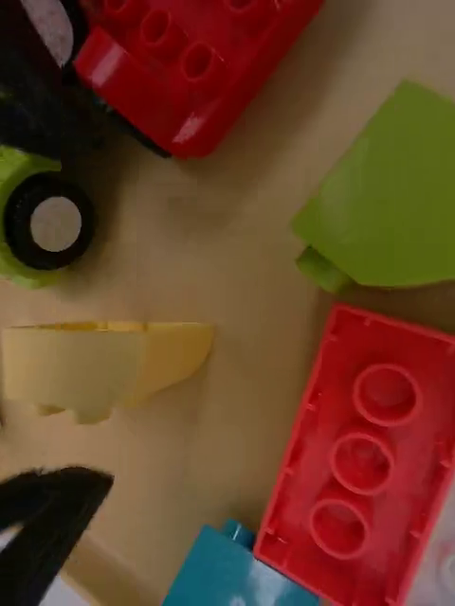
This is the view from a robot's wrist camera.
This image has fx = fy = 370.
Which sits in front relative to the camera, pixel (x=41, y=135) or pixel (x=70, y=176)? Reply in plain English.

Pretty sure it's pixel (x=41, y=135).

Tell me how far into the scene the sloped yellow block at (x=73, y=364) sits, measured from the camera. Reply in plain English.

I'd estimate 92 mm.

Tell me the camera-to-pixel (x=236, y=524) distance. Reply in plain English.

That's 97 mm.

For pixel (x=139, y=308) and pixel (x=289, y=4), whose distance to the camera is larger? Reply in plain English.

It's pixel (x=139, y=308).

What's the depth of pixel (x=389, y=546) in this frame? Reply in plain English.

Maybe 78 mm.

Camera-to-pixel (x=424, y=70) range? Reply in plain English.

Pixel (x=424, y=70) sits about 84 mm away.

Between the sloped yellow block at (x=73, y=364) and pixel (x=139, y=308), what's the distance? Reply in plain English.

Just about 34 mm.

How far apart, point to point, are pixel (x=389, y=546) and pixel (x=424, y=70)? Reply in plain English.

Close to 106 mm.

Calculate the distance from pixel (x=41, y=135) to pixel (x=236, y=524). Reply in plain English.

Around 106 mm, point to point.

